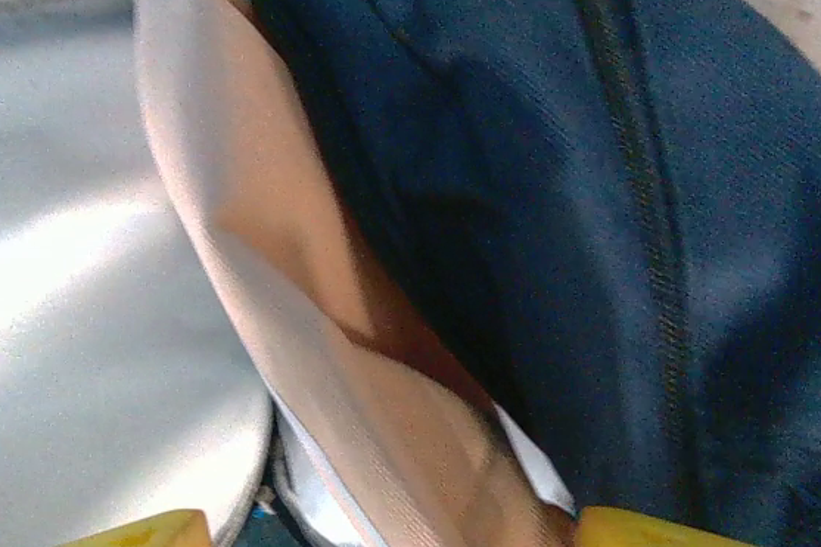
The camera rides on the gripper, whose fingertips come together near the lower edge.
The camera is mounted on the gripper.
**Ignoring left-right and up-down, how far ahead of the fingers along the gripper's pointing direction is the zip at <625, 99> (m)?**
It's 0.042 m.

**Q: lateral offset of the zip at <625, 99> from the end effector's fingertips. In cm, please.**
From here, 4.2 cm right.

